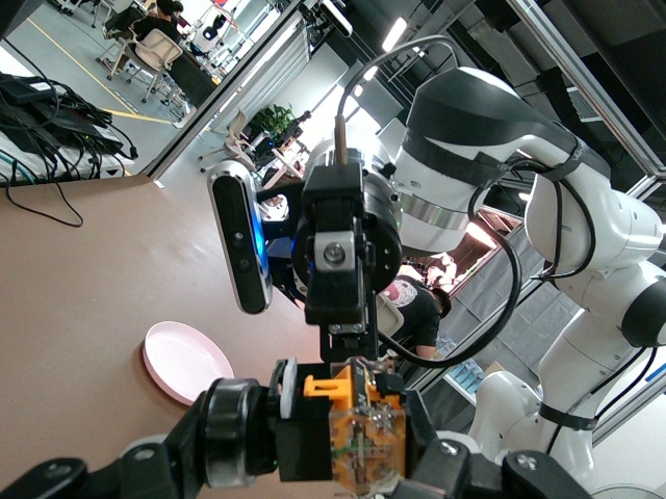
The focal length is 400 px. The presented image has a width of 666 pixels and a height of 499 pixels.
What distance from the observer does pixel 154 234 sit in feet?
3.498

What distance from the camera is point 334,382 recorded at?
0.429ft

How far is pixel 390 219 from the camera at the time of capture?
0.796ft

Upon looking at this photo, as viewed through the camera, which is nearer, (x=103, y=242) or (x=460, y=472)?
(x=460, y=472)

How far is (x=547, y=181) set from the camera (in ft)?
1.498

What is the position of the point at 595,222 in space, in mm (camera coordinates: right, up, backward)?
(294, 35, -454)

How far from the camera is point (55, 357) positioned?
56.1cm

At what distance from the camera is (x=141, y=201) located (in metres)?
1.156

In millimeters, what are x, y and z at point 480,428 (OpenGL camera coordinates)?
(290, -352, -806)

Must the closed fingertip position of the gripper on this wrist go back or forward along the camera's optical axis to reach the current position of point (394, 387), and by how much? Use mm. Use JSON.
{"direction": "back", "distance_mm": 32}

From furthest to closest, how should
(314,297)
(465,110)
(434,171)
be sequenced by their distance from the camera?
(434,171), (465,110), (314,297)

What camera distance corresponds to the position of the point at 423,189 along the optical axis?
36.3 cm

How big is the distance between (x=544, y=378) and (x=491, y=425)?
182 millimetres

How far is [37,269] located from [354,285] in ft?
2.275

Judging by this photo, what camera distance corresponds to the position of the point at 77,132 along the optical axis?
104.2 centimetres

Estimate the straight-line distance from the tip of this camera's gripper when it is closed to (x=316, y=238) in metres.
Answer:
0.073

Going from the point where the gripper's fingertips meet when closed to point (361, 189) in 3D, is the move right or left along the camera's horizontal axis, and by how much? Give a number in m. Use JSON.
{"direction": "right", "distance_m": 0.022}

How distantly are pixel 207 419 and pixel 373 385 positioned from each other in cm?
5.3

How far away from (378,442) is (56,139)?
1178 mm

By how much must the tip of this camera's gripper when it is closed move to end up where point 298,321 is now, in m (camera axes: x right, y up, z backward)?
(-0.120, -0.169, -1.215)

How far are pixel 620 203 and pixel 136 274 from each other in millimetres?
859

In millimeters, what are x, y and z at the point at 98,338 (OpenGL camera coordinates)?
(-383, -136, -645)

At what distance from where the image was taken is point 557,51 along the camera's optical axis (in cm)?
124.6

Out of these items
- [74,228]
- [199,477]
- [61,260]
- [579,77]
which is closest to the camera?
[199,477]

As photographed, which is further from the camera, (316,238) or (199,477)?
(316,238)

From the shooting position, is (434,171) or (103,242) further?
(103,242)

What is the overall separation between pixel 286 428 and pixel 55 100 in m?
1.246
